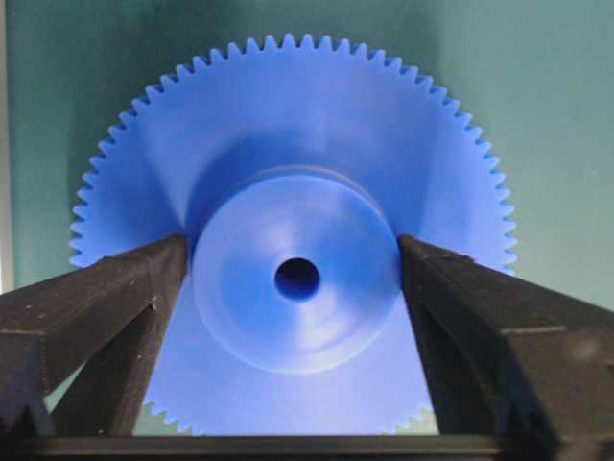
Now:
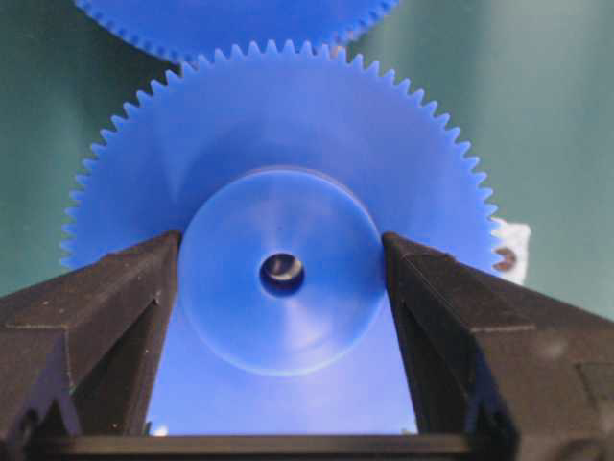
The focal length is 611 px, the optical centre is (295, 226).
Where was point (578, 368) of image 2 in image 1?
on the gripper
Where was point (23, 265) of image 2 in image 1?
out of view
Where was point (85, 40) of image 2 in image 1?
out of view
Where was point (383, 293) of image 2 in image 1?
moved
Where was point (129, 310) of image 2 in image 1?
on the gripper
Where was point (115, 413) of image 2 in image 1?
on the gripper
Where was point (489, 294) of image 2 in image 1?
on the gripper
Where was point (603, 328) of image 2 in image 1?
on the gripper
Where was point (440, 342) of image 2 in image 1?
on the gripper
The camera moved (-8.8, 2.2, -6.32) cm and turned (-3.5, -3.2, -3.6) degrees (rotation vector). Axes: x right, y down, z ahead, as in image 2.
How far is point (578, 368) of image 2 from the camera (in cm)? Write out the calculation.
Same point in image 1: it moves with the camera, so can't triangulate
Depth by eye: about 9.1 cm
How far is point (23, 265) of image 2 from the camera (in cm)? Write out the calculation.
Same point in image 1: out of view, so can't triangulate
Depth by eye: about 26.3 cm
